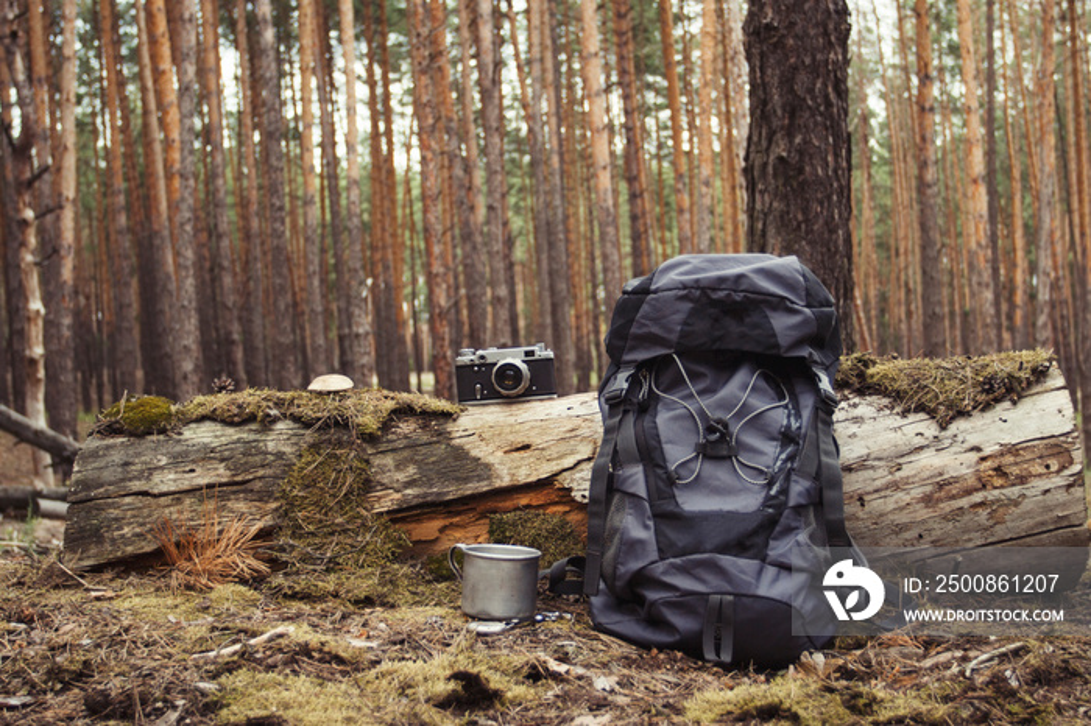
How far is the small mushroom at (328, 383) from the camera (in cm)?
367.0
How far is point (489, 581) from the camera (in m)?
2.893
